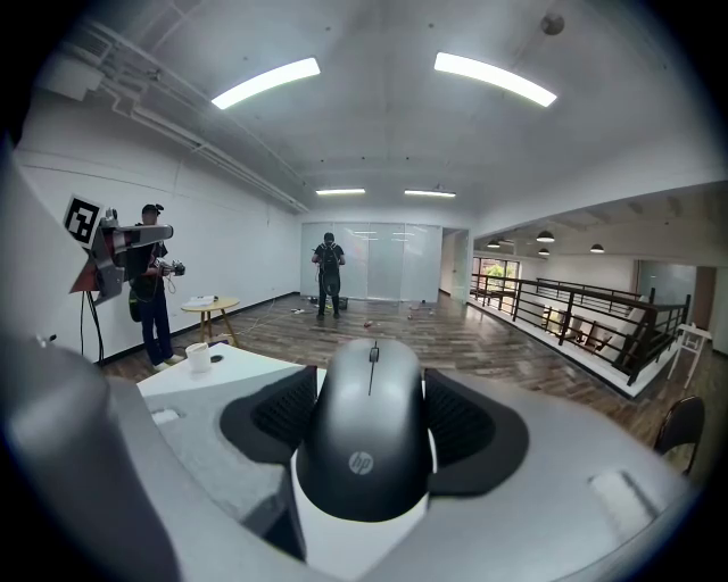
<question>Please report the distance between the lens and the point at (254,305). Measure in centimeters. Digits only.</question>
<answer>330.6</answer>
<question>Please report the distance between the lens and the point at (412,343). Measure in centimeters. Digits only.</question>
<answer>222.9</answer>
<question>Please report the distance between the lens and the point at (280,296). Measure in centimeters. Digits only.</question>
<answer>413.3</answer>
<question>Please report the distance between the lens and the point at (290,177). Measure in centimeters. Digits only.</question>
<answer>357.8</answer>
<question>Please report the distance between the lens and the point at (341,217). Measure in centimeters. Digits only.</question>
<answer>446.9</answer>
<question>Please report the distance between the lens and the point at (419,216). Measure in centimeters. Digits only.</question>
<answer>425.3</answer>
